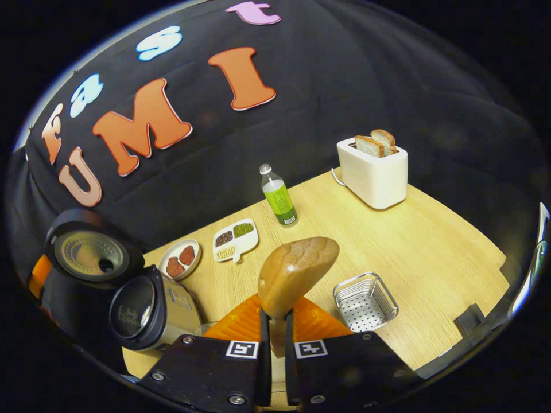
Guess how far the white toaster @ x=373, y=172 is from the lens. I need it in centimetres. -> about 37.5 centimetres
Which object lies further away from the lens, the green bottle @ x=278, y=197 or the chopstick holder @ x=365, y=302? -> the green bottle
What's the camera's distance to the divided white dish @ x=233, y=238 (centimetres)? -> about 55.7 centimetres
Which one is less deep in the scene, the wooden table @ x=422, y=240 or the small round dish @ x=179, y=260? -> the wooden table
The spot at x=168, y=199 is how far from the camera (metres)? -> about 0.649 metres
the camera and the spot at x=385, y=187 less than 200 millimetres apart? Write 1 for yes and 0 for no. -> 0
